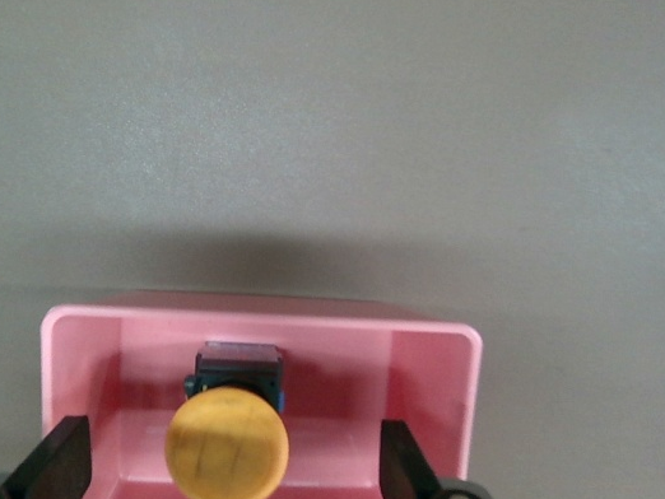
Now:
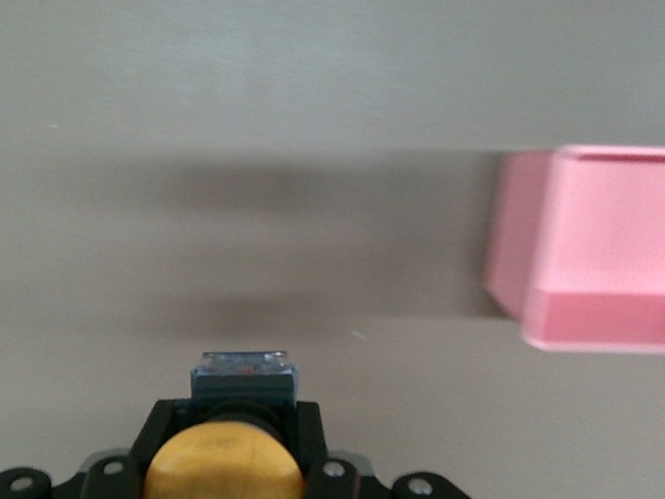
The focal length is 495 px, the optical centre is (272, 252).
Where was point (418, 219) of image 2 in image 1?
[2, 383]
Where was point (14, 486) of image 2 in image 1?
on the gripper
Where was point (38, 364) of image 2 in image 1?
out of view
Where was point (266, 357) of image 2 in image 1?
moved
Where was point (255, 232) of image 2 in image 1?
out of view
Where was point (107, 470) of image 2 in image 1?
on the gripper
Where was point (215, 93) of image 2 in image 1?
out of view
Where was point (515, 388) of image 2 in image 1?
out of view
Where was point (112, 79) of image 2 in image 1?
out of view
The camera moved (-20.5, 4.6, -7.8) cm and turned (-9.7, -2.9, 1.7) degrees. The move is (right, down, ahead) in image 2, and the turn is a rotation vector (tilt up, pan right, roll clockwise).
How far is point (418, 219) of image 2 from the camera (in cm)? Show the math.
Match in image 1: (2, 383)
Lens distortion: small
Without the rotation = (2, 383) rotated by (9.7, 2.9, -1.7) degrees = (44, 301)
Shift in x = 44 − 418 = -374 px
Pixels from centre = 44 − 272 = -228 px
Depth = (focal length × move right − pixels from centre × move ahead) ÷ shift = (495 × (-20.5) − (-228) × (-7.8)) ÷ (-374) = (-10147.5 − 1778.4) ÷ (-374) = -11925.9 ÷ (-374) = 31.9 cm
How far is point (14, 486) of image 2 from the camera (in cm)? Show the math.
Match in image 1: it moves with the camera, so can't triangulate
Estimated depth ≈ 10.7 cm
